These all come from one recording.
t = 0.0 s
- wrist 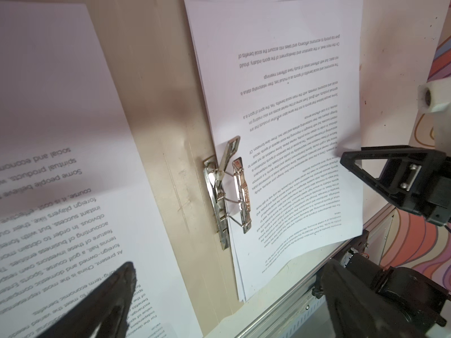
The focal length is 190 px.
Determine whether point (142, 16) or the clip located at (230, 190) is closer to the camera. point (142, 16)
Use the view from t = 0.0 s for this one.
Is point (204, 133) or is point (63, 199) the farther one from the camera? point (204, 133)
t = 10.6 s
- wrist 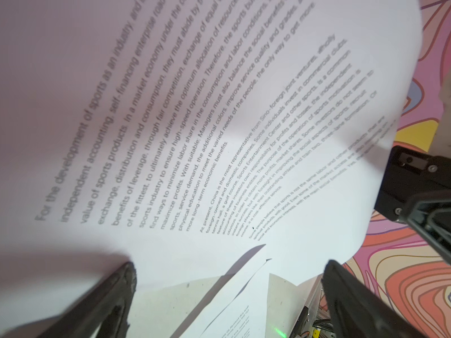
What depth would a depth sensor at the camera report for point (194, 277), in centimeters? 13.6
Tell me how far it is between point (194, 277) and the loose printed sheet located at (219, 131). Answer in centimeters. 9.8
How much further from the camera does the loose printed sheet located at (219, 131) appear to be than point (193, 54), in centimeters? 2.3
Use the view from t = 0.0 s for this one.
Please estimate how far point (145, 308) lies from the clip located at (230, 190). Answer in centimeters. 12.4
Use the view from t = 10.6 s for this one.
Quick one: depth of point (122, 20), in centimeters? 7.0
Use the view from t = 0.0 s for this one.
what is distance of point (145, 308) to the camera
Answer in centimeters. 17.1
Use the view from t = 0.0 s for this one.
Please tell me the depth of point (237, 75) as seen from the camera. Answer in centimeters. 15.4
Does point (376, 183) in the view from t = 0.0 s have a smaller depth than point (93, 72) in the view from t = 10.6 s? No.
